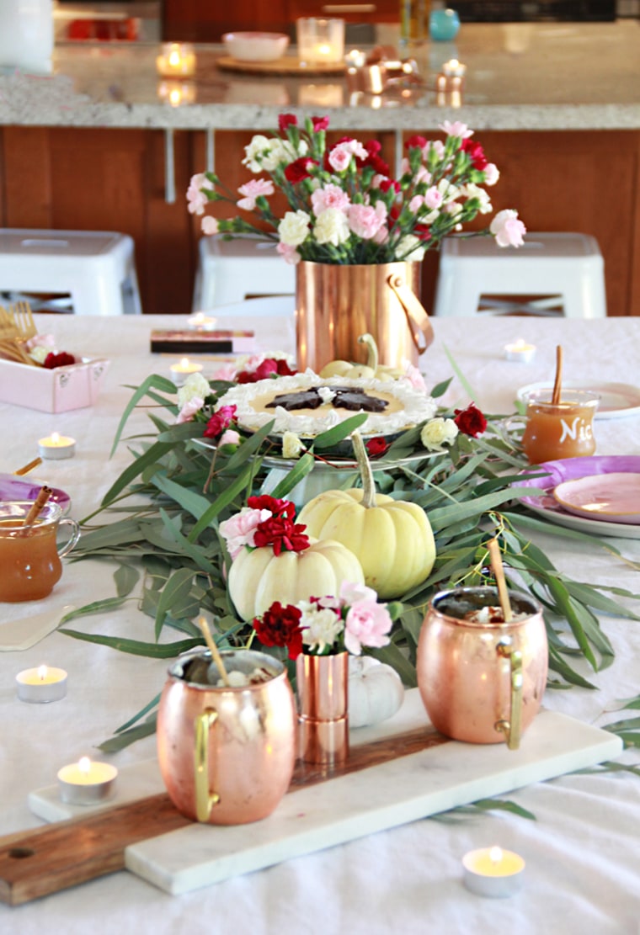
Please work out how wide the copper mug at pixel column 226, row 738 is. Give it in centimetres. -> 8.4
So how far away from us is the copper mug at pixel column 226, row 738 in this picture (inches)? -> 44.8
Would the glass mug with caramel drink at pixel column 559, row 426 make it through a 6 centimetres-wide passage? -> no
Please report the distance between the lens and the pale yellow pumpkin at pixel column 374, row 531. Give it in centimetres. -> 146.6
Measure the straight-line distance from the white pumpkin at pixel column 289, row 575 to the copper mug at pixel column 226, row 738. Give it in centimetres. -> 25.4
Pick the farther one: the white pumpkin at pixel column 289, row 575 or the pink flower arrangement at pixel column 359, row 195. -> pink flower arrangement
